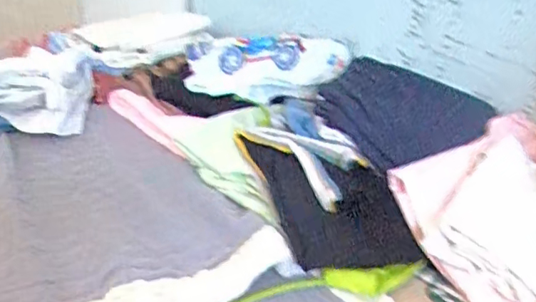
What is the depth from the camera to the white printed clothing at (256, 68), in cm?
83.9
